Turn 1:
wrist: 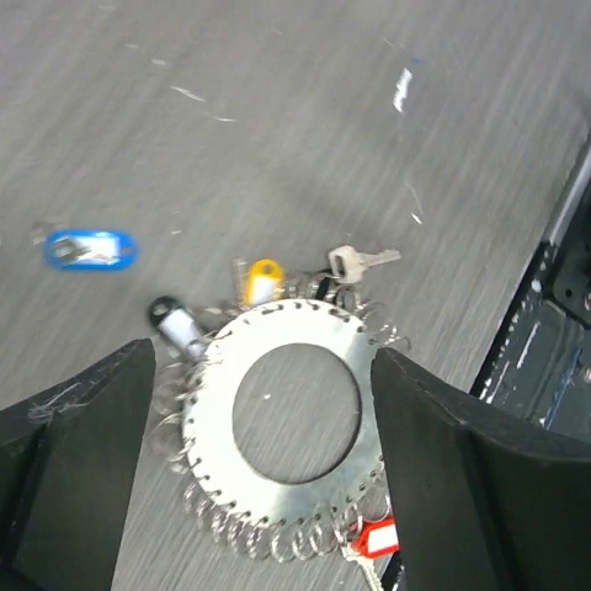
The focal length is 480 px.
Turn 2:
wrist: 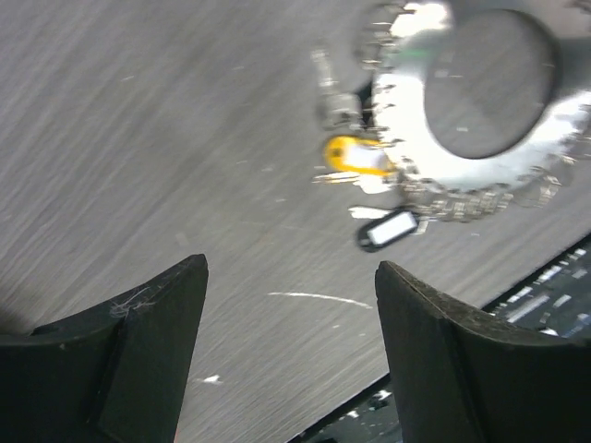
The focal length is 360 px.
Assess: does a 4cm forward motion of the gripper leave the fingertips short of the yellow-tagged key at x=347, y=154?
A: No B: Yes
B
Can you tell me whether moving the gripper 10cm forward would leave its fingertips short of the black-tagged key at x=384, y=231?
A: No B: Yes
A
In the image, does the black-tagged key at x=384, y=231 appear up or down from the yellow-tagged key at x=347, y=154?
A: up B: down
B
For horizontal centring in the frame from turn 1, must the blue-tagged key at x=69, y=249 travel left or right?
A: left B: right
B
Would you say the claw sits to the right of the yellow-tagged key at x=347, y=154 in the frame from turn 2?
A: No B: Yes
A
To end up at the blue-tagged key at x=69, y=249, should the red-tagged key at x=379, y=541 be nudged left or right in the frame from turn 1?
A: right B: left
B
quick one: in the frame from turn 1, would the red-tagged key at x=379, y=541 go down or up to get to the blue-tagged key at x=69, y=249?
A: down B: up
B
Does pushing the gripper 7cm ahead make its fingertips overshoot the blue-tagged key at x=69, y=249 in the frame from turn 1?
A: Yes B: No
B
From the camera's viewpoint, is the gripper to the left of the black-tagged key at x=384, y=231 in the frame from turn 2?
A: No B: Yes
B
